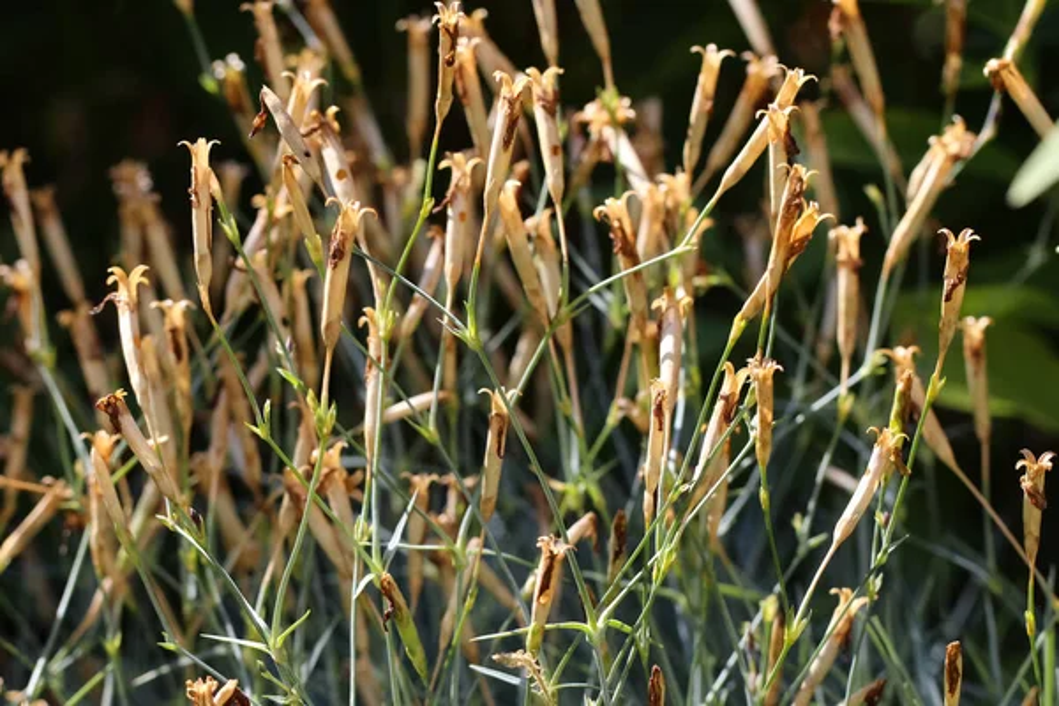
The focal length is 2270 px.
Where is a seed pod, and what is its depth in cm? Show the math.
Location: (502, 147)
Endpoints: (479, 262), (519, 75)
Apparent size = sqrt((519 - 479)^2 + (262 - 75)^2) = 191 px
Real size: about 2.9 cm
Distance = focal length * real size / apparent size = 2270 * 2.9 / 191 = 34.5 cm
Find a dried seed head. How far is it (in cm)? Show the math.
Location: (953, 286)
Endpoints: (939, 373), (964, 228)
Apparent size = sqrt((964 - 939)^2 + (373 - 228)^2) = 147 px
Real size: about 2.1 cm
Distance = focal length * real size / apparent size = 2270 * 2.1 / 147 = 32.4 cm
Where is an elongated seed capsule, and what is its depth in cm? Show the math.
Location: (337, 279)
Endpoints: (322, 396), (350, 203)
Apparent size = sqrt((350 - 322)^2 + (396 - 203)^2) = 195 px
Real size: about 2.9 cm
Distance = focal length * real size / apparent size = 2270 * 2.9 / 195 = 33.8 cm
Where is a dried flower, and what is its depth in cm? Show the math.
Location: (848, 290)
Endpoints: (844, 390), (848, 226)
Apparent size = sqrt((848 - 844)^2 + (390 - 226)^2) = 164 px
Real size: about 2.8 cm
Distance = focal length * real size / apparent size = 2270 * 2.8 / 164 = 38.8 cm
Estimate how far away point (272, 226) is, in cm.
40.8
